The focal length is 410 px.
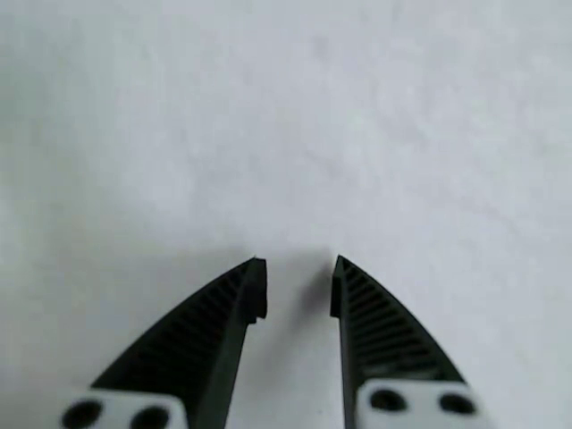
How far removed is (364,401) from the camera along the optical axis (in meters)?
0.07

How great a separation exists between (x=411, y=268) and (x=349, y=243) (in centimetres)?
2.5

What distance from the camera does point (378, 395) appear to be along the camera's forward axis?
0.08 m

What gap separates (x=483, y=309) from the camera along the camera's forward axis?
0.15 m

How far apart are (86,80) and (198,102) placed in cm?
4.0

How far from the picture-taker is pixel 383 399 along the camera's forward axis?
76 mm

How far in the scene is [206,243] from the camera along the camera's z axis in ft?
0.49

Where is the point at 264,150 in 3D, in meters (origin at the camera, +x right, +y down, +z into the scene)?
(-0.005, -0.022, 0.146)

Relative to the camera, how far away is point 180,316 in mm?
103

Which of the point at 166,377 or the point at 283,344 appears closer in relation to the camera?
the point at 166,377

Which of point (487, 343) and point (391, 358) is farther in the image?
point (487, 343)

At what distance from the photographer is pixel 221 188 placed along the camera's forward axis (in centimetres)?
14.7

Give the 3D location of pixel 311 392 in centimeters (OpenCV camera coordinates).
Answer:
(1.2, 6.9, 15.3)

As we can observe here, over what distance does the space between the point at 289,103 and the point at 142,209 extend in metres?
0.07

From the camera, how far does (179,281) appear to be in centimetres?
14.9

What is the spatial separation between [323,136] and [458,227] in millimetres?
60

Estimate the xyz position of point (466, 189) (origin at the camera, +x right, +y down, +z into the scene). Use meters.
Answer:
(0.069, -0.008, 0.150)

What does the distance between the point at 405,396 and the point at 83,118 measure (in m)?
0.13

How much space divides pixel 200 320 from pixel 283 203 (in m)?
0.06

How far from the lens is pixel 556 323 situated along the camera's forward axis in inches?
6.04

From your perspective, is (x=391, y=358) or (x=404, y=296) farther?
(x=404, y=296)
